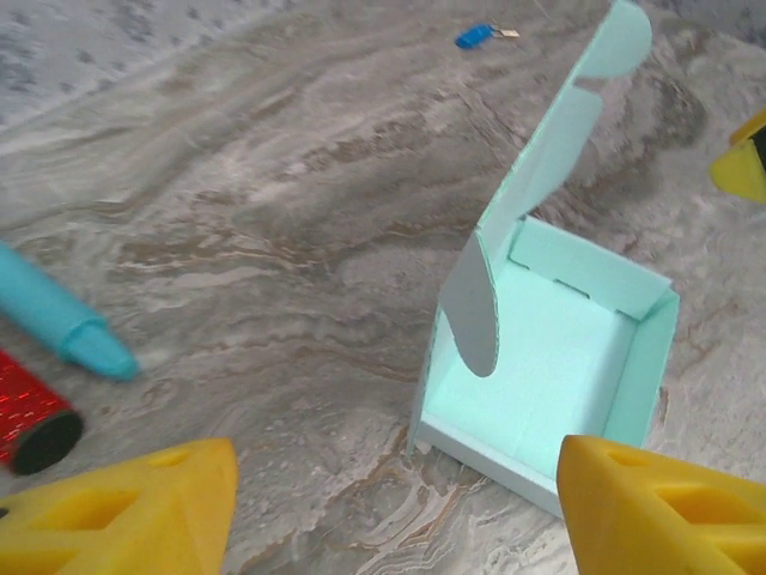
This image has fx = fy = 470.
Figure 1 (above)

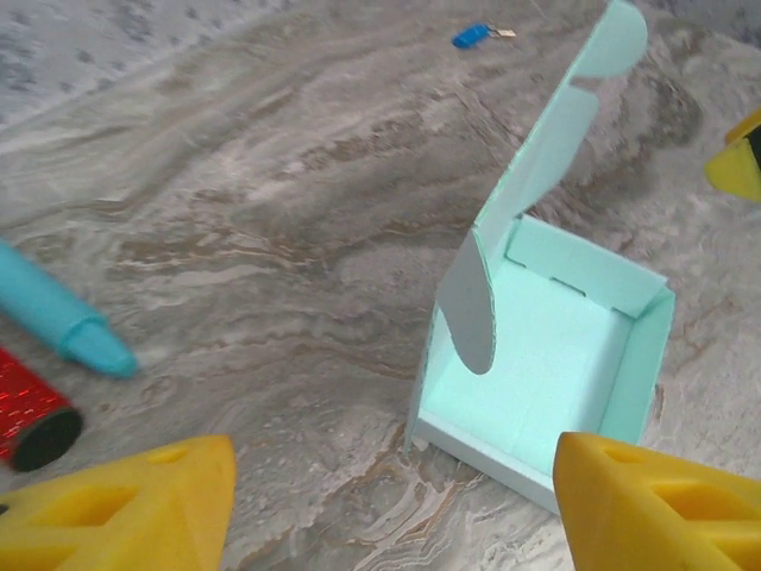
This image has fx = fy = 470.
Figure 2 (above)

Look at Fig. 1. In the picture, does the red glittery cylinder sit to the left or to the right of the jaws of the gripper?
left
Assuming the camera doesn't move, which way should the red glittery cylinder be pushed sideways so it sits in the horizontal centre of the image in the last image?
right
